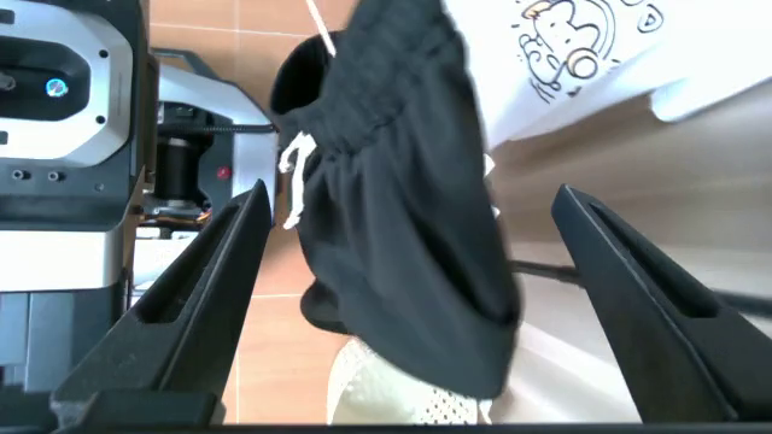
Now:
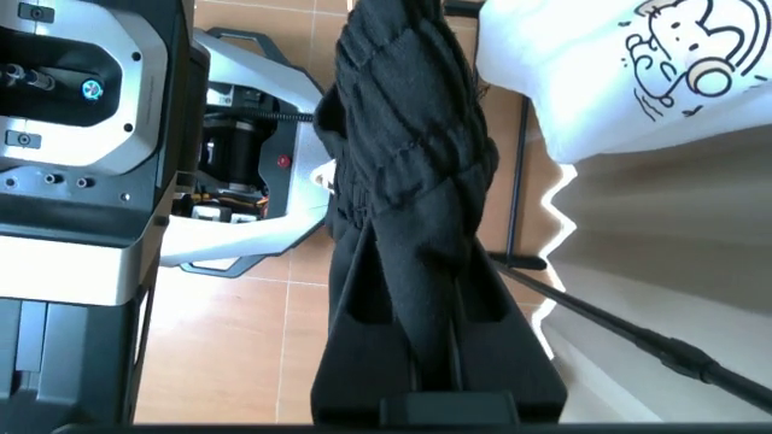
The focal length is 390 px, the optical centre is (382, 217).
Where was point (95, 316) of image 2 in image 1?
[82, 300]
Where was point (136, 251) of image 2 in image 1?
[119, 235]
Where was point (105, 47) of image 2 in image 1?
[70, 46]
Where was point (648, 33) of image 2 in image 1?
[534, 32]
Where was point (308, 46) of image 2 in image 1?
[233, 64]
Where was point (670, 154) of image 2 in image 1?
[565, 133]
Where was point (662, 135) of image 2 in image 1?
[556, 115]
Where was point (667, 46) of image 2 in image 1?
[549, 42]
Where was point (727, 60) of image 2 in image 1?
[592, 49]
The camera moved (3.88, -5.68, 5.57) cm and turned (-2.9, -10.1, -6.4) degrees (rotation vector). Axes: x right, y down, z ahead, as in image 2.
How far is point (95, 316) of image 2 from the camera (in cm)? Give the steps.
Match in image 1: (82, 300)
Lens distortion: small
Corrected for the turn = (82, 300) rotated by (2.9, 10.1, 6.4) degrees = (176, 245)
Parallax in x = 176 - 95 = 81 px
Pixels from centre = 176 - 382 = -206 px
Depth = (focal length * move right - pixels from centre * move ahead) / parallax = (390 * 3.88 - (-206) * 5.57) / 81 = (1513.2 - (-1147.42)) / 81 = 2660.62 / 81 = 32.8 cm
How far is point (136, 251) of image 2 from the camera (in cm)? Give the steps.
Match in image 1: (119, 235)
Lens distortion: small
Corrected for the turn = (119, 235) rotated by (2.9, 10.1, 6.4) degrees = (210, 191)
Parallax in x = 210 - 136 = 74 px
Pixels from centre = 210 - 382 = -172 px
Depth = (focal length * move right - pixels from centre * move ahead) / parallax = (390 * 3.88 - (-172) * 5.57) / 74 = (1513.2 - (-958.04)) / 74 = 2471.24 / 74 = 33.4 cm
